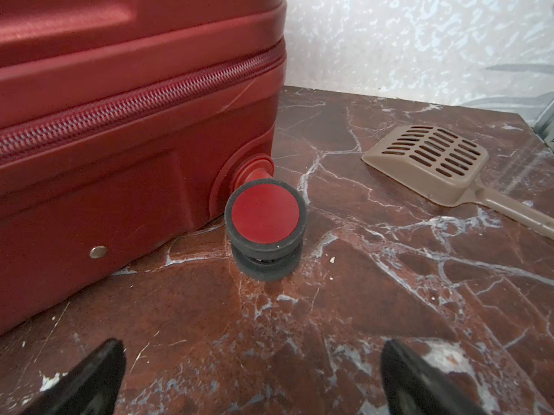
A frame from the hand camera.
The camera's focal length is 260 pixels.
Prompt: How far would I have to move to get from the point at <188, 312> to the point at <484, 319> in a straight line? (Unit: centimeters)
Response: 20.1 cm

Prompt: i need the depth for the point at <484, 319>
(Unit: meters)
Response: 0.196 m

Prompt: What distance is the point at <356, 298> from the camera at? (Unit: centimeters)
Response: 19.5 cm

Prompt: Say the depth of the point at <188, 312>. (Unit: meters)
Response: 0.174 m

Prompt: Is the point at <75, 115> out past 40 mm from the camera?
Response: yep

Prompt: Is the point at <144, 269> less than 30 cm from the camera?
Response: yep

